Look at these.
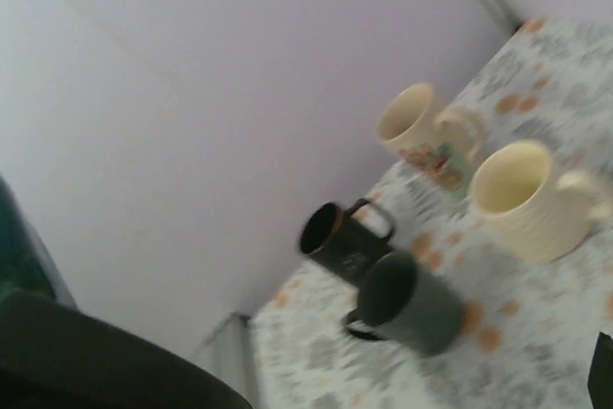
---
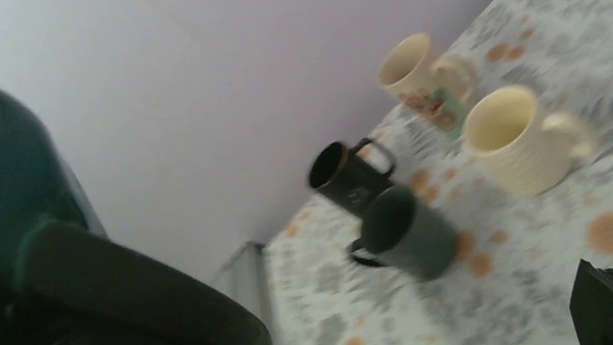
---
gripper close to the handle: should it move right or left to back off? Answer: left
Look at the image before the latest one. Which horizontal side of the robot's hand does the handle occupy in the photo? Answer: right
